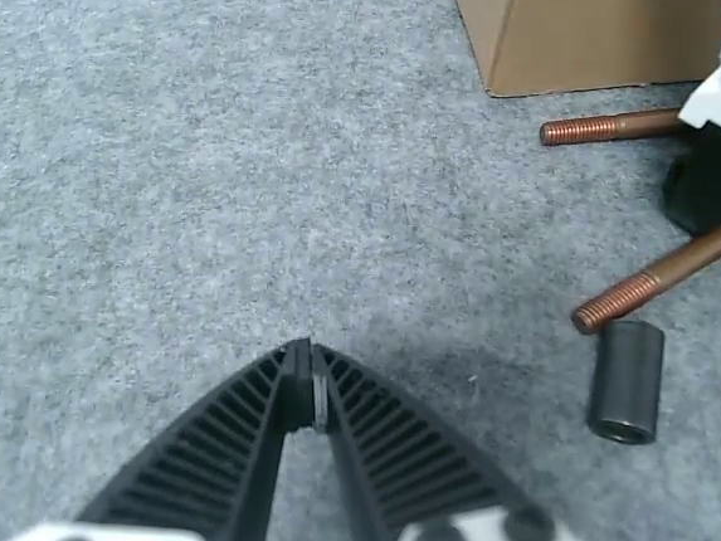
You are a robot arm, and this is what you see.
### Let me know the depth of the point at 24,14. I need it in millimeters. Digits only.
269

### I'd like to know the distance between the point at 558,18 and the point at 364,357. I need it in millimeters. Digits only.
143

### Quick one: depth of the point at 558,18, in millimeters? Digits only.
210

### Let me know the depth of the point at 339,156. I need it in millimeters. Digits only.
228

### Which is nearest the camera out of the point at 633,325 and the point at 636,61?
point at 633,325

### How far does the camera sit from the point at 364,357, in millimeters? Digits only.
187

